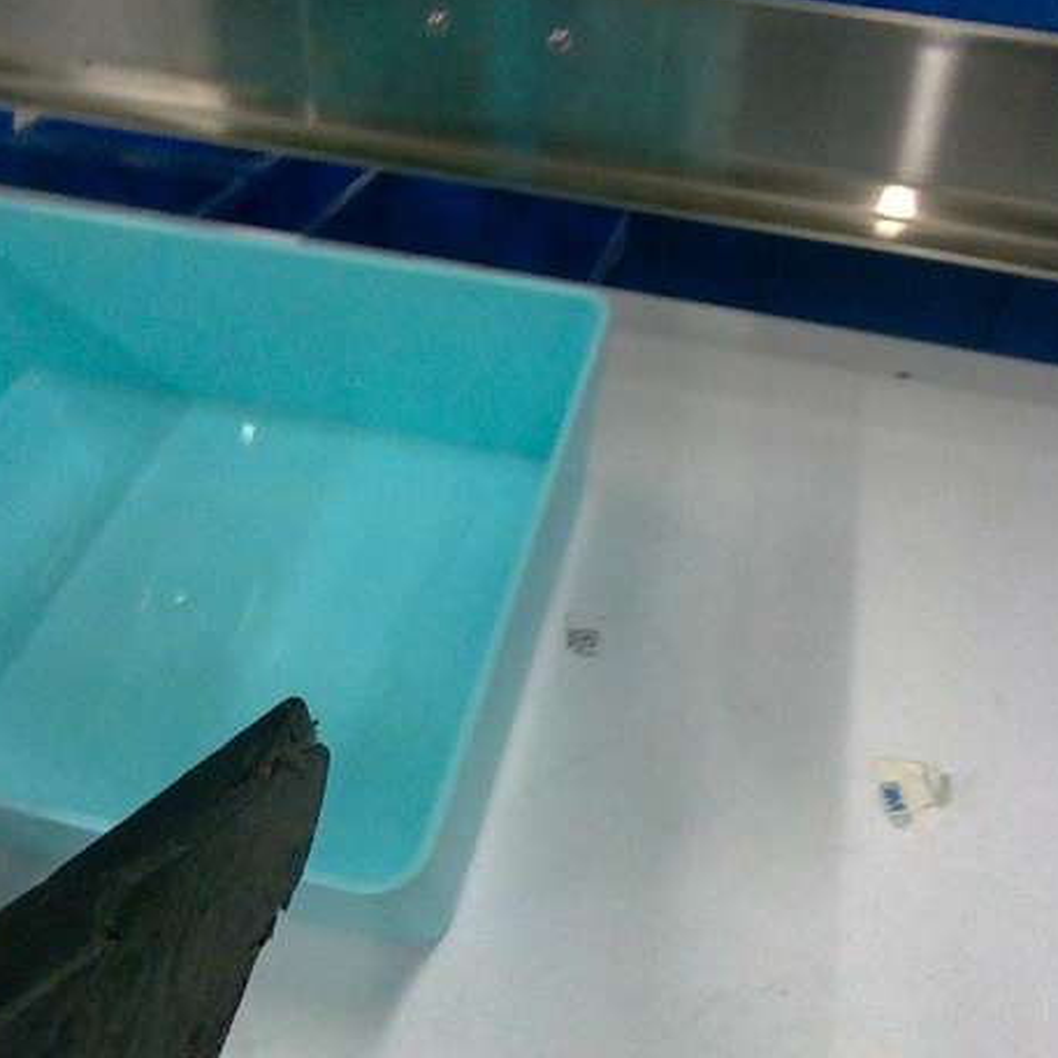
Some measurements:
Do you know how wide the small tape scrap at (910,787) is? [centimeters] From the image, the width of the small tape scrap at (910,787) is estimated at 2.7 cm.
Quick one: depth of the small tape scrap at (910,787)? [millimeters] The distance between the lens and the small tape scrap at (910,787) is 350 mm.
